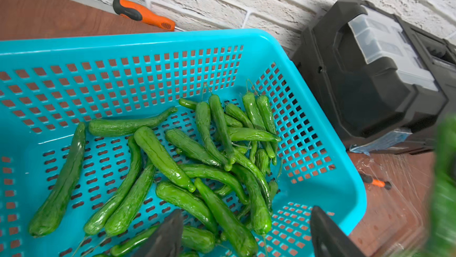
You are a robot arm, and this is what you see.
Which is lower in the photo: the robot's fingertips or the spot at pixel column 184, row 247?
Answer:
In the photo, the spot at pixel column 184, row 247 appears lower than the robot's fingertips.
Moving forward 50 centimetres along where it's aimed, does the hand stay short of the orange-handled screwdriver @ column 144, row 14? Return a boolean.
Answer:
false
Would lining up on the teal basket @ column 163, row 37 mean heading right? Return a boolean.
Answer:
false
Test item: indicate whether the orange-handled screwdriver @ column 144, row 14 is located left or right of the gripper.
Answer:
My answer: left.
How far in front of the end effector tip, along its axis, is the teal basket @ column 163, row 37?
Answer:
139 millimetres more.
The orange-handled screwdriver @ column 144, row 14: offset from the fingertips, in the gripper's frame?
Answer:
Move 187 millimetres to the left, 89 millimetres up and 289 millimetres forward.
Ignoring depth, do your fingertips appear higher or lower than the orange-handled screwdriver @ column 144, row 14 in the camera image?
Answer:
The fingertips are lower in the camera image.
